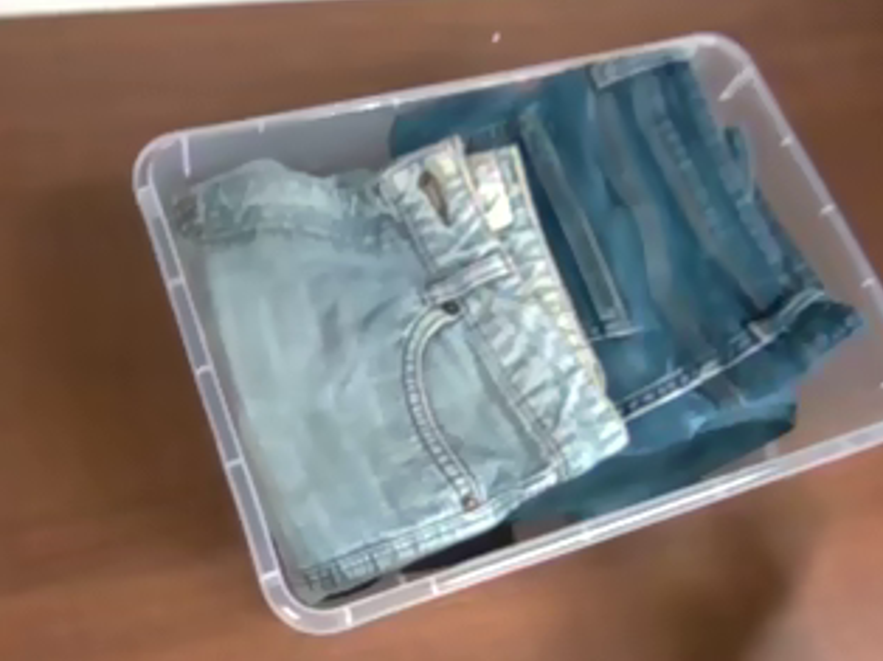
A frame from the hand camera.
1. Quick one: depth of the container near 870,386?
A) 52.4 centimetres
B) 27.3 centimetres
A
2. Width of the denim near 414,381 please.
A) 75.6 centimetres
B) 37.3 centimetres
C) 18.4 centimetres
C
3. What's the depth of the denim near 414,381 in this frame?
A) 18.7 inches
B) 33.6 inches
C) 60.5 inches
A
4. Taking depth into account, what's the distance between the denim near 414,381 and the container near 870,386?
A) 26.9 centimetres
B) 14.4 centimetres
A
